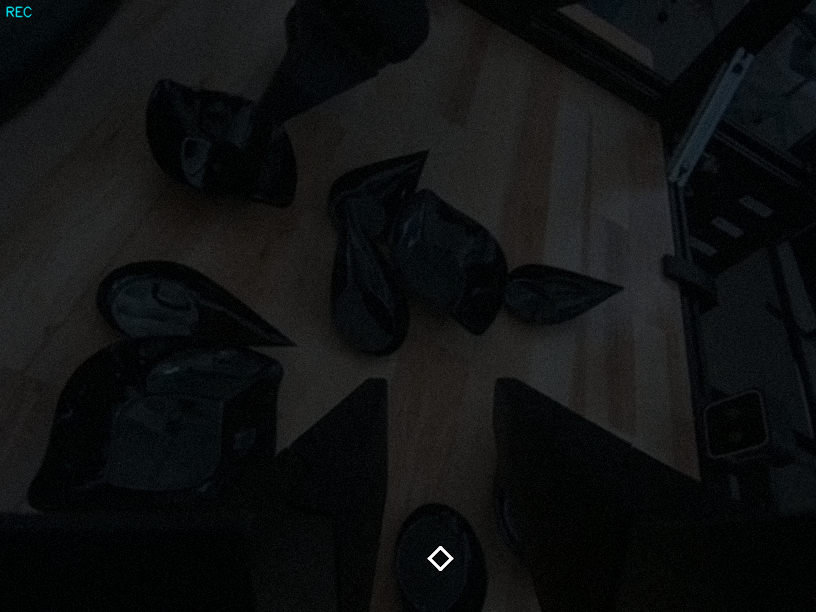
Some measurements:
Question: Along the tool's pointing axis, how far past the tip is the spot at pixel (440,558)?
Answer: About 11.3 cm.

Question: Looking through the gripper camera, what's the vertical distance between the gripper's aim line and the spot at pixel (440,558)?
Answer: Down 14.8 cm.

